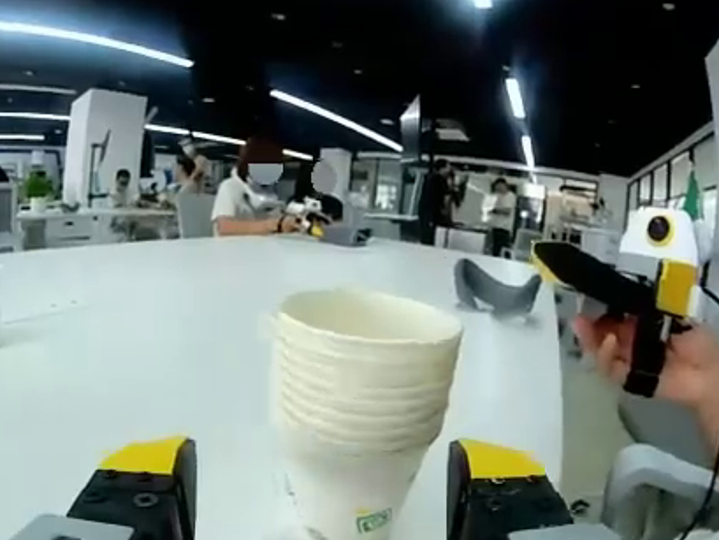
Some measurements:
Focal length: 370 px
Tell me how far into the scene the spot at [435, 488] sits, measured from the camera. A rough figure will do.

It's roughly 21 cm from the lens.

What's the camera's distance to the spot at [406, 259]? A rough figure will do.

Roughly 124 cm from the viewpoint.

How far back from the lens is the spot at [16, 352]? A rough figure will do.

About 26 cm from the camera.

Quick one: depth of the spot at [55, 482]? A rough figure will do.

14 cm from the camera.

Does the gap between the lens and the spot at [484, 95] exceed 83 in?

yes

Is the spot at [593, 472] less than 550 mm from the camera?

no

